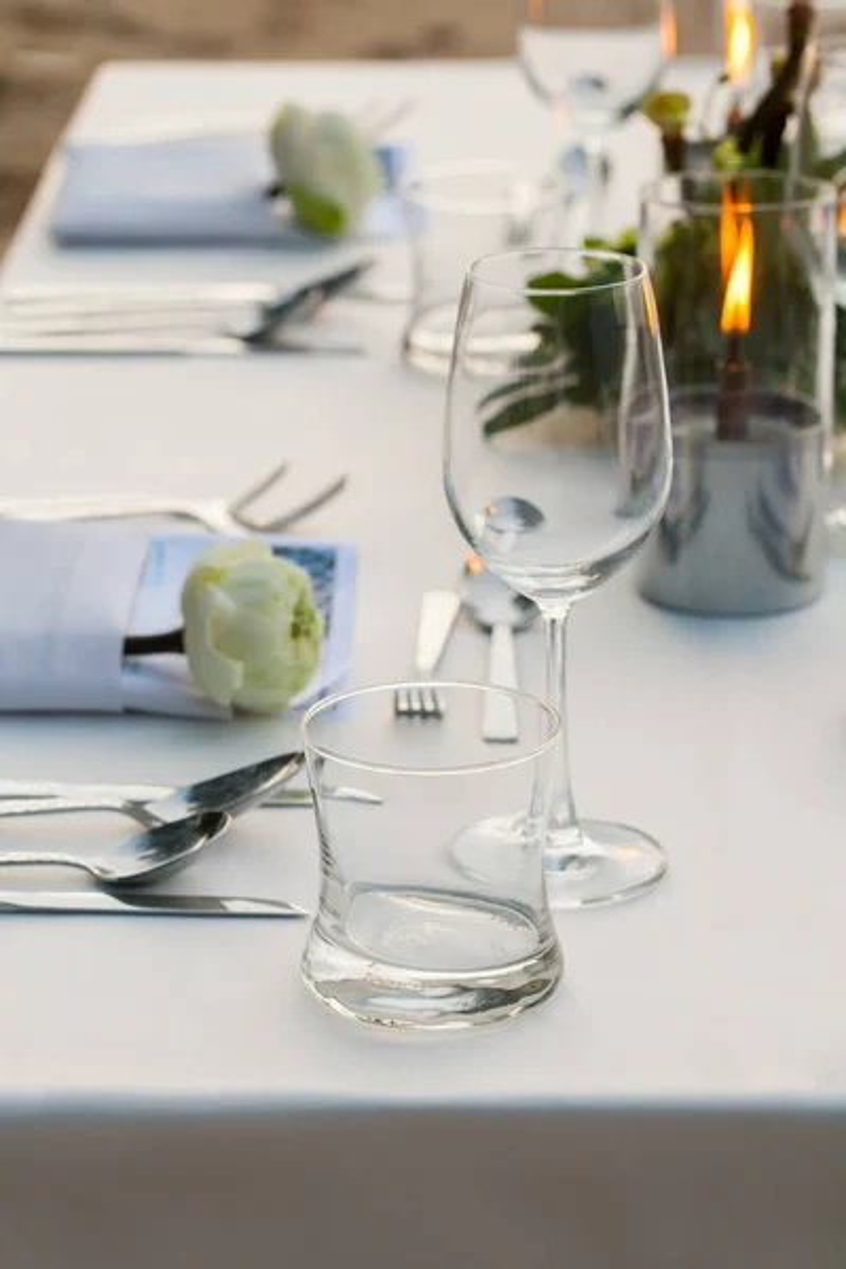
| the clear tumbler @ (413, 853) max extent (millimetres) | 105 |
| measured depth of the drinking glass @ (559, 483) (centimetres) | 102.9 |
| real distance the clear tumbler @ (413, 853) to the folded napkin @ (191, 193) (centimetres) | 98.3 |
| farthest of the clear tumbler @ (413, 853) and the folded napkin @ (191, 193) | folded napkin |
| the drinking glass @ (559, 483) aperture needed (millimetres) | 73 |
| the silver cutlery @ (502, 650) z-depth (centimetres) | 120.8 |
